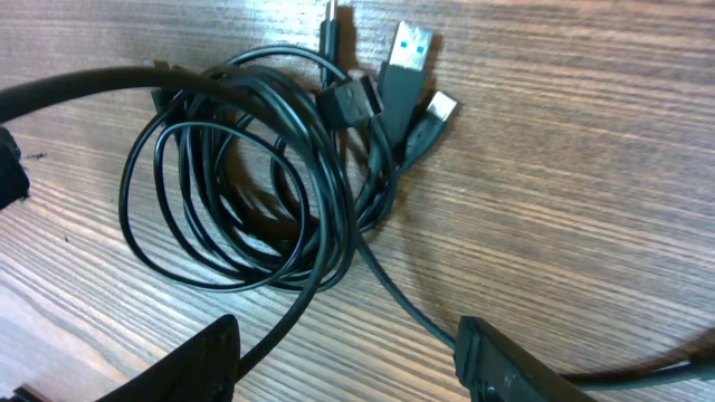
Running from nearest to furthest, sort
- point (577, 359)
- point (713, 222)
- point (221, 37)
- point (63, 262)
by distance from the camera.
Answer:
point (713, 222), point (577, 359), point (221, 37), point (63, 262)

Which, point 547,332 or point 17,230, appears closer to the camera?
point 547,332

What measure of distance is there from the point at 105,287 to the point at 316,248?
0.183 meters

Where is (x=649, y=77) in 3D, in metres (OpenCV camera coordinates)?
(0.085, -0.035, 0.103)

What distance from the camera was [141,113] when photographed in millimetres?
184

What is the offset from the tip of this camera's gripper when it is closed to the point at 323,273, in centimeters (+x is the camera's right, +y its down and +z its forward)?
(-1.1, -0.8, 4.1)

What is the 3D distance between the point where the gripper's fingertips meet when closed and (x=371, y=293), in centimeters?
6.6

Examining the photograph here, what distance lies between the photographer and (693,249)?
11.0 cm

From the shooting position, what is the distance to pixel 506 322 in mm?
139

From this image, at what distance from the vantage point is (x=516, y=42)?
0.371 ft

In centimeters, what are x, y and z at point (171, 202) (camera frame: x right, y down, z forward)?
(-9.8, 0.2, 19.3)

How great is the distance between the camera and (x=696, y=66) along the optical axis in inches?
3.87

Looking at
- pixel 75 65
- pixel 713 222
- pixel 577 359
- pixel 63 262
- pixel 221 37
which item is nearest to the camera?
pixel 713 222

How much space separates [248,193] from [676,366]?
17.6 centimetres

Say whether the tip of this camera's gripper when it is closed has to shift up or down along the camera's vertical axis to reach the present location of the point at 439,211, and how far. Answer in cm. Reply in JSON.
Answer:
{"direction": "up", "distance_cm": 3.0}

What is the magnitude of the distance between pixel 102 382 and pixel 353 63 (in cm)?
31.5

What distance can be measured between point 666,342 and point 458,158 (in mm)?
92

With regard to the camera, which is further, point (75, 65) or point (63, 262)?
point (63, 262)

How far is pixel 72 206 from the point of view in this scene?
0.758 ft

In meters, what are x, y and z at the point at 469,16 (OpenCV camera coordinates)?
(0.037, -0.059, 0.116)

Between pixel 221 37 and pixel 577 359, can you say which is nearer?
pixel 577 359

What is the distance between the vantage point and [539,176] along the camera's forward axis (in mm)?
121

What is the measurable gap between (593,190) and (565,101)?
30mm

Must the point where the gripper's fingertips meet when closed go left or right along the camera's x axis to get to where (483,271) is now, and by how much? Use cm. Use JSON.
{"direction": "right", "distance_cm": 4.9}

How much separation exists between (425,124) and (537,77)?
0.038 meters

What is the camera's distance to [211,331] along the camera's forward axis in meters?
0.080

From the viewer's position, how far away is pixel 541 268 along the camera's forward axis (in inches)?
5.07
